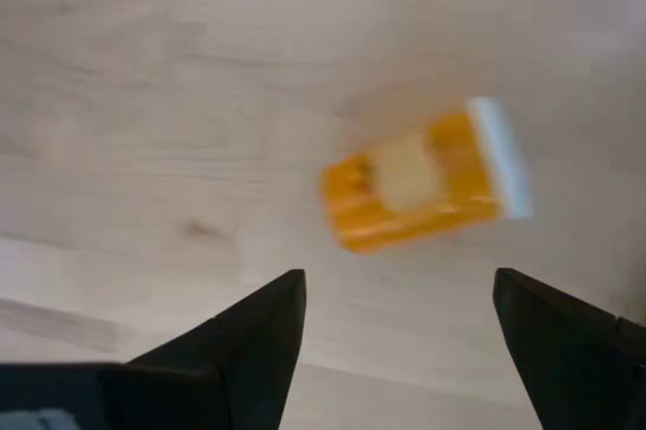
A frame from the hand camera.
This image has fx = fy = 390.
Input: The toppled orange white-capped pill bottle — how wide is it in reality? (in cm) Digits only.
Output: 3.5
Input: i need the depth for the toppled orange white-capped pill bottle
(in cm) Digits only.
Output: 12.5
